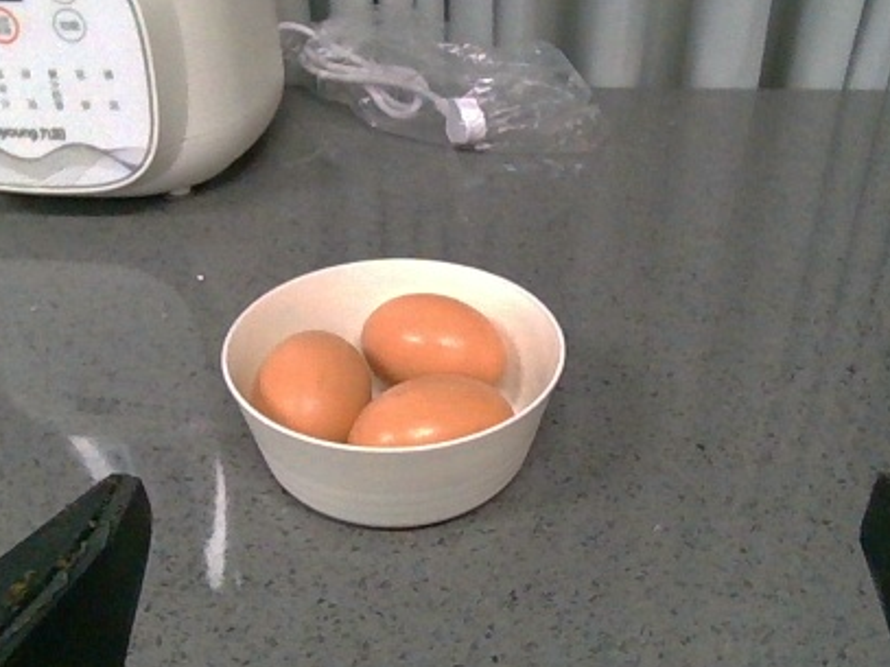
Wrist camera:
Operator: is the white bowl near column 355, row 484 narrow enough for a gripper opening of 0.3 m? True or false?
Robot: true
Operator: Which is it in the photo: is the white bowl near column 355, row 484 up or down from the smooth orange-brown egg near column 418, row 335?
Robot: down
